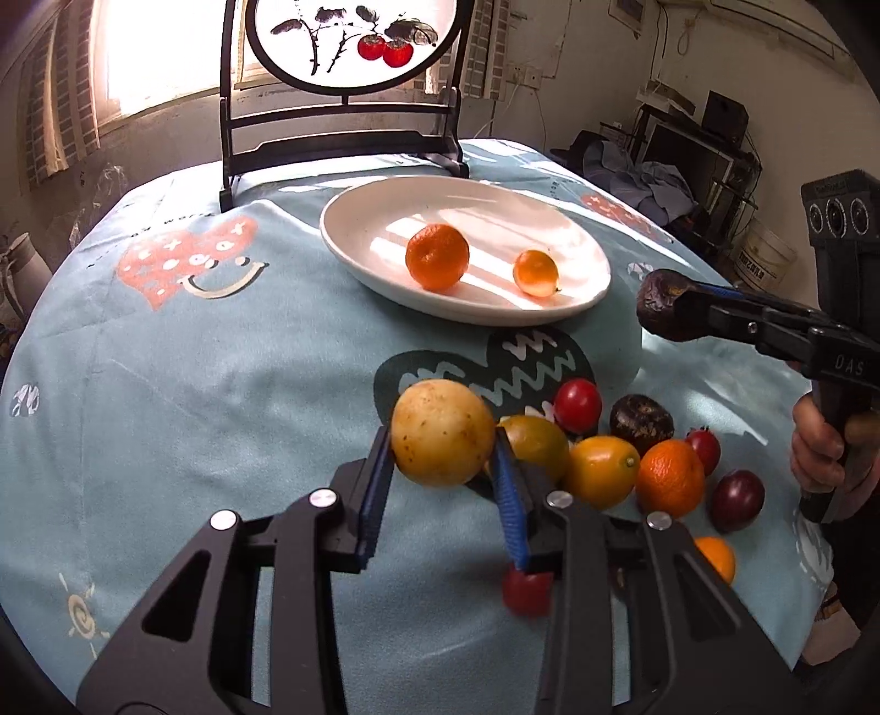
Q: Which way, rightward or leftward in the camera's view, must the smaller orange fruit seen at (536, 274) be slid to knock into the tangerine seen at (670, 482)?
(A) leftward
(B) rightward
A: (B)
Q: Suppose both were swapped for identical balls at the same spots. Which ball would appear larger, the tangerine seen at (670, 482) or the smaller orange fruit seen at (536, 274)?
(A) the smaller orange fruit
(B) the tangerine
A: (B)
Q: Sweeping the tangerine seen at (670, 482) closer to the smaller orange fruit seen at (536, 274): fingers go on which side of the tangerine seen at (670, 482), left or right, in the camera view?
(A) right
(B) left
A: (A)
